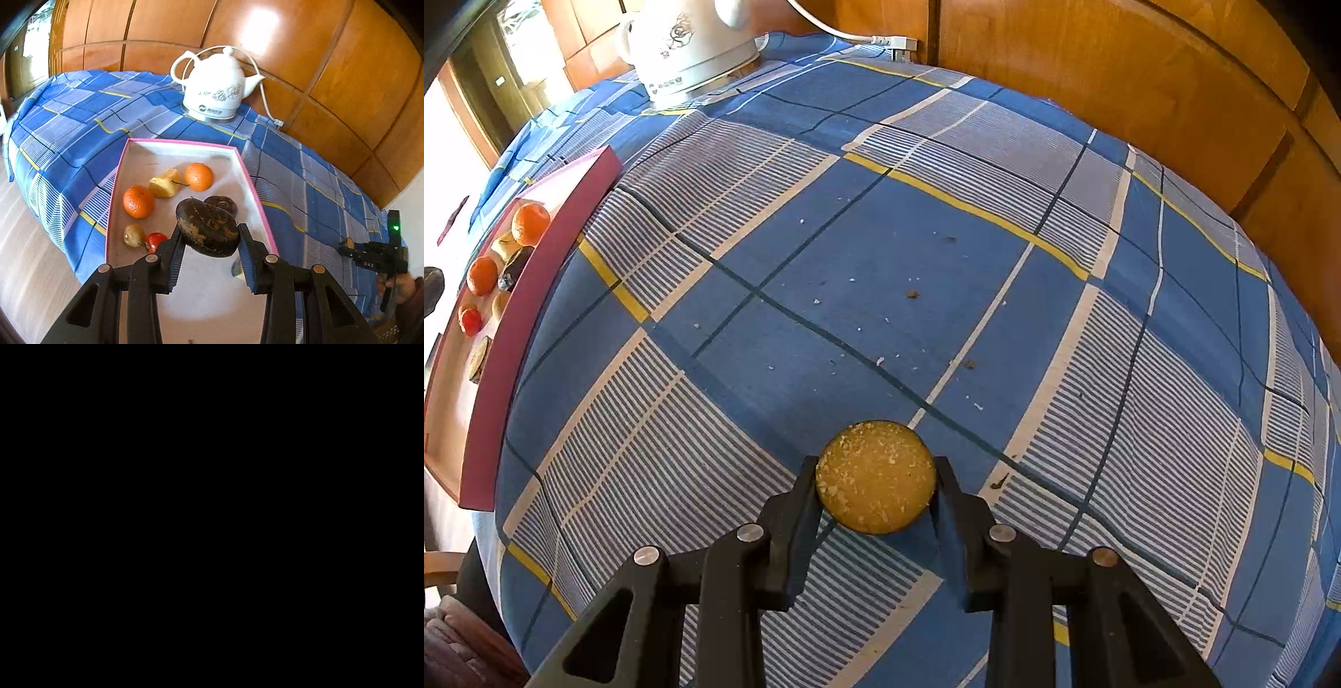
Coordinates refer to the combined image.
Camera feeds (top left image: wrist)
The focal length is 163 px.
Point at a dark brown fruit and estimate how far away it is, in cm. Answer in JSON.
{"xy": [208, 229], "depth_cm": 9.5}
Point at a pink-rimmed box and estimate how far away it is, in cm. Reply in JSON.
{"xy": [238, 184], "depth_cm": 26.3}
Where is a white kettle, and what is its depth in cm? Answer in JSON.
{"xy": [215, 87], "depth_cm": 31.8}
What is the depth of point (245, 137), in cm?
35.9
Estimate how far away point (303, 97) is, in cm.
41.9
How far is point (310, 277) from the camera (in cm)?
6.0
